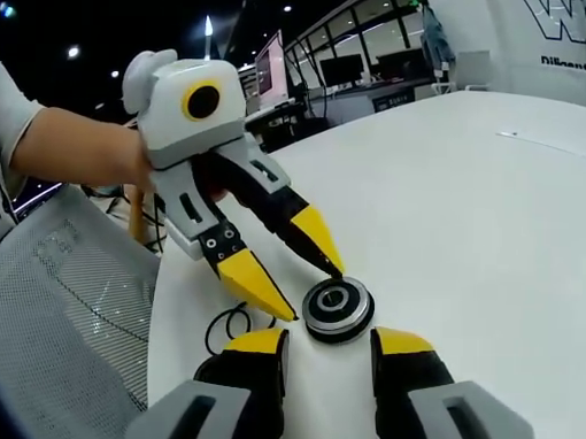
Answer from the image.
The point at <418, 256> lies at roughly 6 in from the camera.
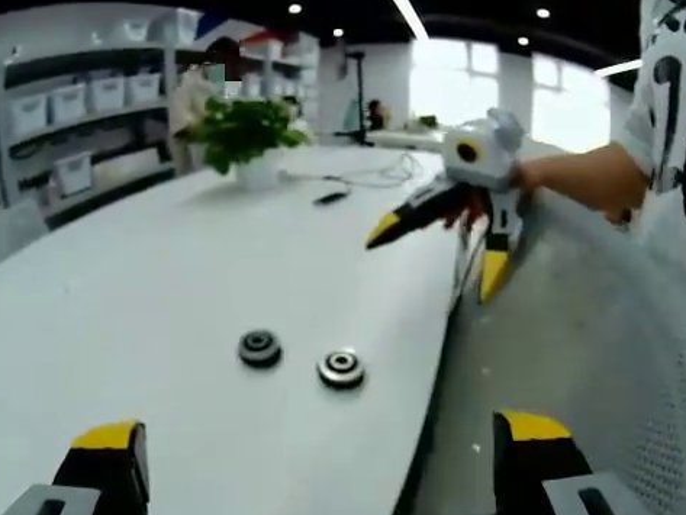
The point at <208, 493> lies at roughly 6 in from the camera.
